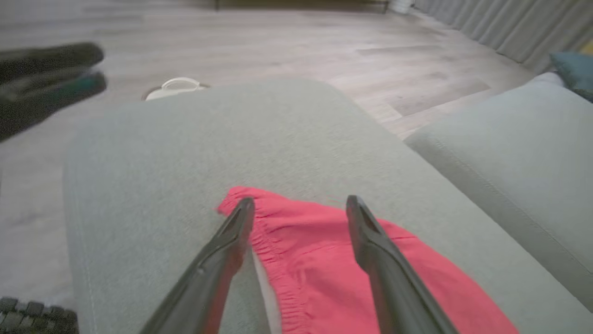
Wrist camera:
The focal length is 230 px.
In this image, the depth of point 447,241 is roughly 277 mm.
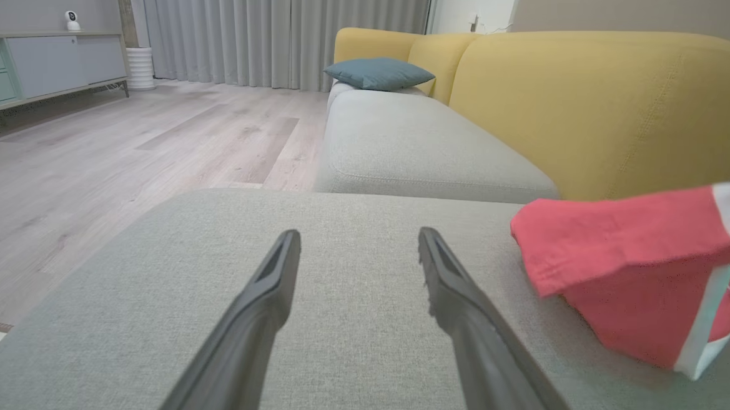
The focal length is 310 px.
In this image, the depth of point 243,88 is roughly 3356 mm.
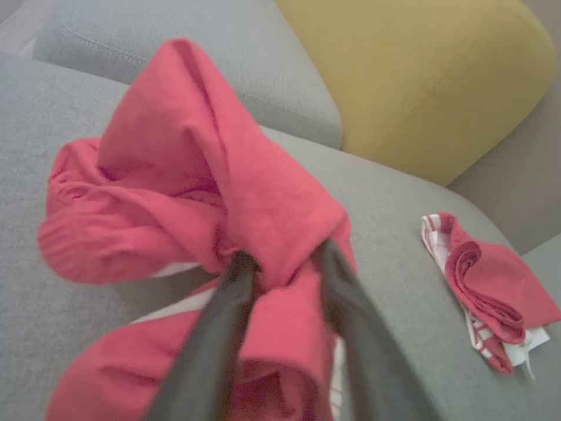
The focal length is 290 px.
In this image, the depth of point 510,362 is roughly 259 mm.
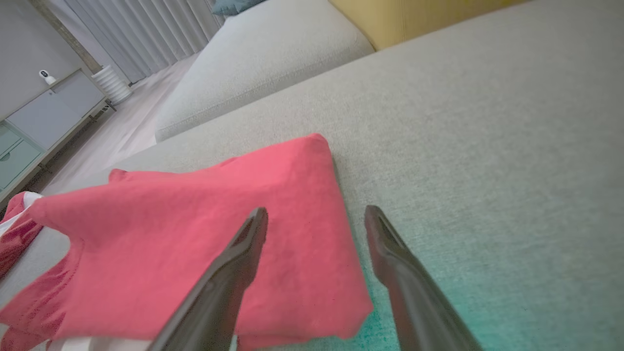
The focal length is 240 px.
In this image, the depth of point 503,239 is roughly 112 mm.
